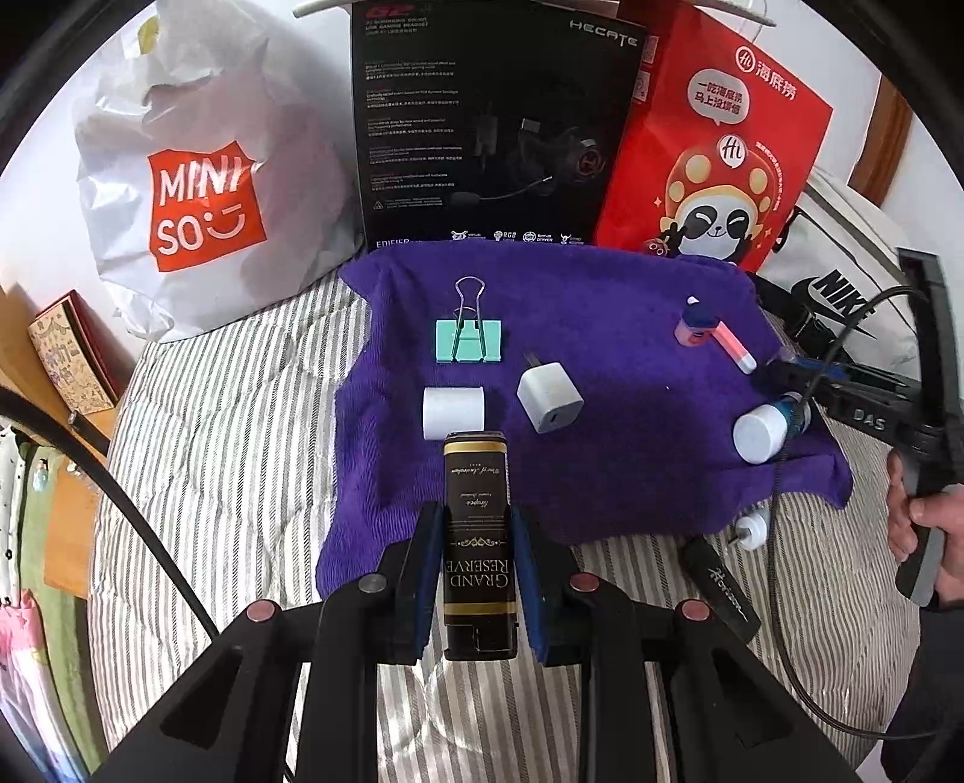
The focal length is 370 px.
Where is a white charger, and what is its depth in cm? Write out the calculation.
Pixel: (549, 398)
Edge pixels: (521, 403), (569, 378)
Span in pixels = √((569 - 521)² + (403 - 378)²) = 54 px
Actual span ≈ 3.0 cm
Distance = focal length × actual span / span in pixels = 370 × 3.0 / 54 = 20.6 cm
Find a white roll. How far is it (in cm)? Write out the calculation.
Pixel: (453, 413)
Edge pixels: (422, 414), (484, 414)
Span in pixels = 484 - 422 = 62 px
Actual span ≈ 3.1 cm
Distance = focal length × actual span / span in pixels = 370 × 3.1 / 62 = 18.5 cm
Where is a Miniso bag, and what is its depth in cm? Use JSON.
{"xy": [199, 199], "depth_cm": 14.2}
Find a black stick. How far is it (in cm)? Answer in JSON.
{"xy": [720, 588], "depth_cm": 16.0}
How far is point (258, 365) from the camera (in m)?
0.23
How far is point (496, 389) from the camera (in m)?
0.23
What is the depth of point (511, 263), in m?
0.26
